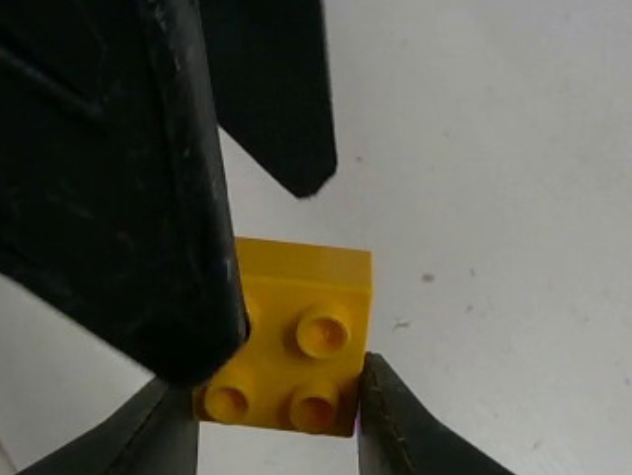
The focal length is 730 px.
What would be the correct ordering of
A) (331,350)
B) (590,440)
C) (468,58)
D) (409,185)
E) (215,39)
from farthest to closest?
1. (468,58)
2. (409,185)
3. (590,440)
4. (215,39)
5. (331,350)

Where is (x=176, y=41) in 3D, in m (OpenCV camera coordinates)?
(-0.015, -0.020, 0.078)

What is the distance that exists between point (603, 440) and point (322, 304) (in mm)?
259

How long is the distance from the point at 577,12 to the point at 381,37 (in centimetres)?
11.3

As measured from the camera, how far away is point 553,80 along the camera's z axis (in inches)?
15.67

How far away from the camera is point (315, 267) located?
0.134 m

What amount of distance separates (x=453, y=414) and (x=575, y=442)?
58 millimetres

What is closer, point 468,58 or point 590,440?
point 590,440

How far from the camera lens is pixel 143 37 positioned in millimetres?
76

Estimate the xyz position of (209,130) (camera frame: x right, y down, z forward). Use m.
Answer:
(-0.012, -0.012, 0.086)

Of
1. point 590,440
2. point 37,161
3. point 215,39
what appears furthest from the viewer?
point 590,440

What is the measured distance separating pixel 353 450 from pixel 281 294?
0.709ft

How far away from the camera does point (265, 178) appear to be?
1.204 feet

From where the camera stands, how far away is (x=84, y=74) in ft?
0.256

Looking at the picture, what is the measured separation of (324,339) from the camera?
0.430 ft

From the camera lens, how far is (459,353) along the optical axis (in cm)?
34.4

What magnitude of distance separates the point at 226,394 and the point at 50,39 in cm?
7.6

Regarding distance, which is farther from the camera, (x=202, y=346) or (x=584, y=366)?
(x=584, y=366)

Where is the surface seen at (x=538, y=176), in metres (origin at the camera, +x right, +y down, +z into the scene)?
(0.114, -0.031, 0.378)

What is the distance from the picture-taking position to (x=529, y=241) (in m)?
0.366

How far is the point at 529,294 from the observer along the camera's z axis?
14.04 inches

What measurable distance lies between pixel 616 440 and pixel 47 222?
318 mm
